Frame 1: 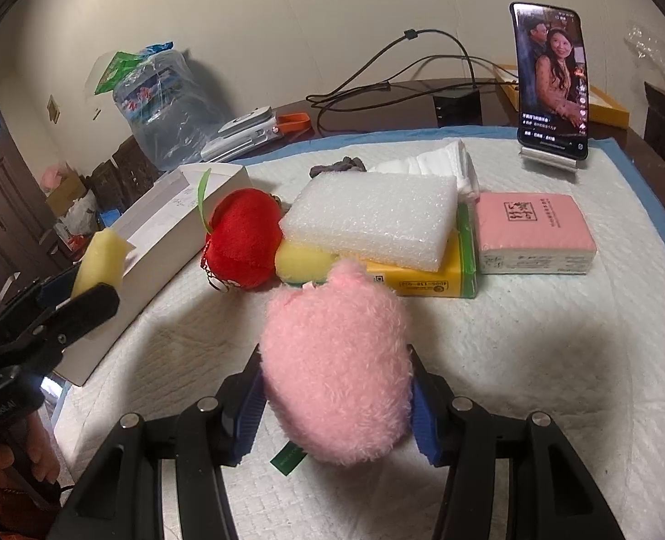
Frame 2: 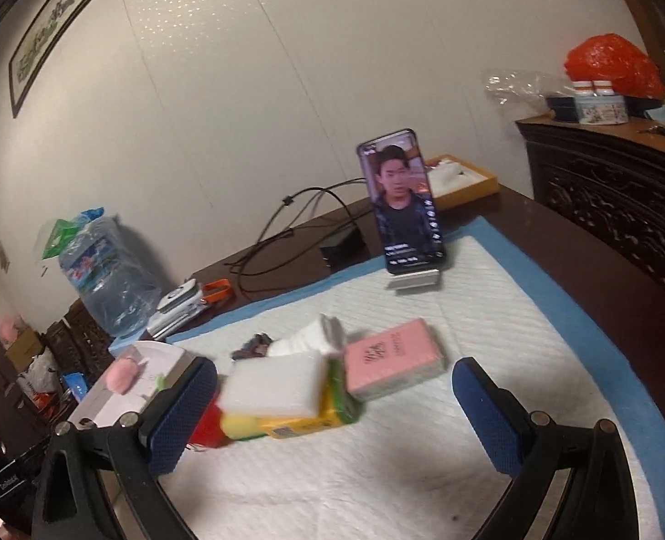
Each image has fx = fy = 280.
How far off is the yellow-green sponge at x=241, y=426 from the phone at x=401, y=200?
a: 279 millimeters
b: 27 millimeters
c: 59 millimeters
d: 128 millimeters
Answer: a: 279 millimeters
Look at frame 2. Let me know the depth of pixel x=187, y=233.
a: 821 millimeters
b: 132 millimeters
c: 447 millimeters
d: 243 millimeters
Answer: a: 821 millimeters
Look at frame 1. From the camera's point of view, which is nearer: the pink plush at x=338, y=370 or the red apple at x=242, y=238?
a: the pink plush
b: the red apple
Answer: a: the pink plush
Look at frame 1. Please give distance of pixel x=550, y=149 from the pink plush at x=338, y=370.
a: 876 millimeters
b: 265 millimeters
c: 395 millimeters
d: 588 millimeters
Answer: b: 265 millimeters
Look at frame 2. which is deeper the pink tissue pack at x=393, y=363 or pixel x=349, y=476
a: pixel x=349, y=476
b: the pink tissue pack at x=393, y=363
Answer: b: the pink tissue pack at x=393, y=363
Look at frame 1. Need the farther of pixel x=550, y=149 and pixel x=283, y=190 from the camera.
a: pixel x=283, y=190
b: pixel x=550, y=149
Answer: a: pixel x=283, y=190
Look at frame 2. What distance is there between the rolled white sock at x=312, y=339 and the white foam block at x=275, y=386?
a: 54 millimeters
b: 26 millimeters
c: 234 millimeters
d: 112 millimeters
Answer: a: 54 millimeters
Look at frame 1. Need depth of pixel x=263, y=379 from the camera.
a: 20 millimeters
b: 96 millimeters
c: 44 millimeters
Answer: b: 96 millimeters
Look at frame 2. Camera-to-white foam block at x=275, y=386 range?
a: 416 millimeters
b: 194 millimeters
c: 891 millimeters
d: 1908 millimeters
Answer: b: 194 millimeters
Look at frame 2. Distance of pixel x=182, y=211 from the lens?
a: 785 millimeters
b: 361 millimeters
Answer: a: 785 millimeters
